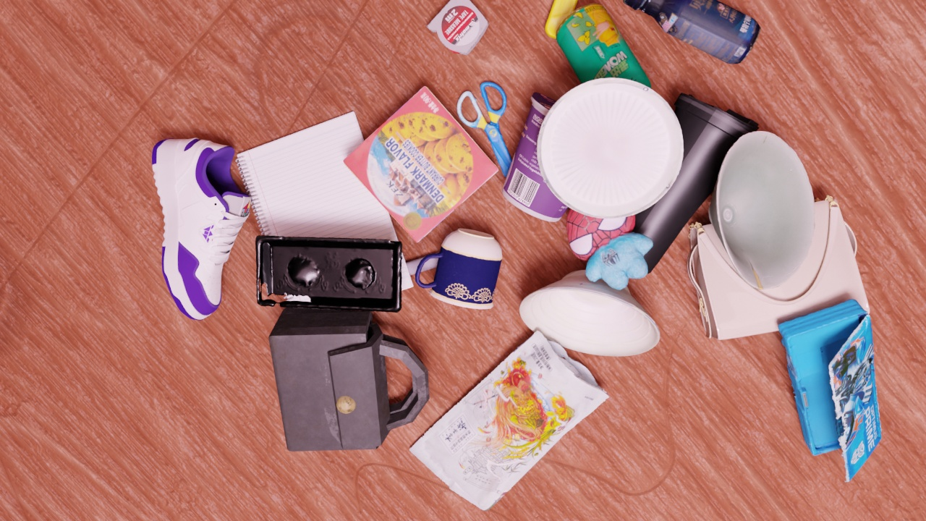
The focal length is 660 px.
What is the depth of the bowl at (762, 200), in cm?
76.1
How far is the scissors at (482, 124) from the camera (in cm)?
86.1
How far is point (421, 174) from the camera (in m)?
0.839
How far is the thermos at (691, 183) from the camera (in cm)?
81.2
